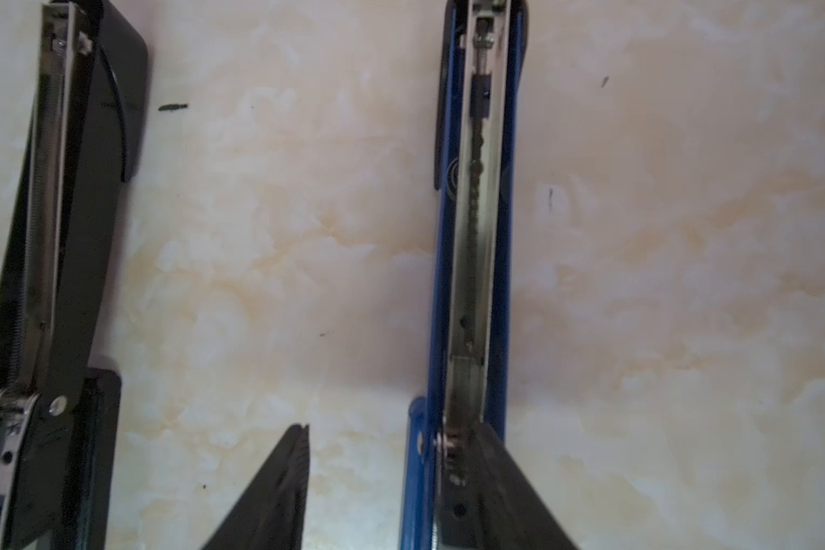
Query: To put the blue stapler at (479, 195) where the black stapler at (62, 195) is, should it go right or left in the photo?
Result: left
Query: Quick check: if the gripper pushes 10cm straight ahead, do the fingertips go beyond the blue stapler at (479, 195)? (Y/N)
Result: Y
